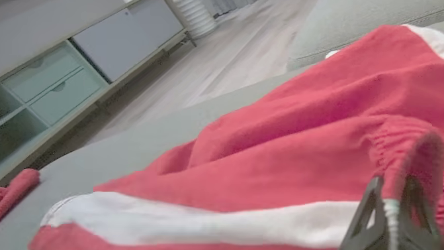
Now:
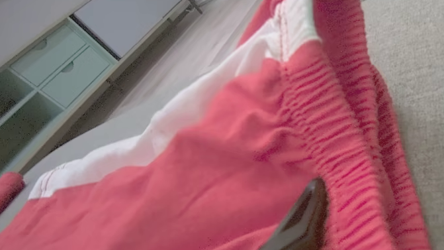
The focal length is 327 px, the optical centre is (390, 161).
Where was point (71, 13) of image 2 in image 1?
[69, 36]
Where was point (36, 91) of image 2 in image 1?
[24, 107]
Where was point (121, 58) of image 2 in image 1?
[112, 82]
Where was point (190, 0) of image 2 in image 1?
[186, 33]
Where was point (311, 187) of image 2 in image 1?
moved
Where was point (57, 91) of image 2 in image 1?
[44, 109]
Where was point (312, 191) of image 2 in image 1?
moved
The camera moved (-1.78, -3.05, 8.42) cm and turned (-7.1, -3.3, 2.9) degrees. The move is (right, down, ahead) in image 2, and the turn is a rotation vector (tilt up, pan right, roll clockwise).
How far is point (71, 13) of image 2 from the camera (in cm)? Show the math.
Same point in image 1: (69, 36)
Lens distortion: too large to triangulate
Depth ≈ 170.7 cm
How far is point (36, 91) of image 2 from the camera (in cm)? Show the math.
Same point in image 1: (24, 107)
Lens distortion: too large to triangulate
Depth ≈ 153.1 cm
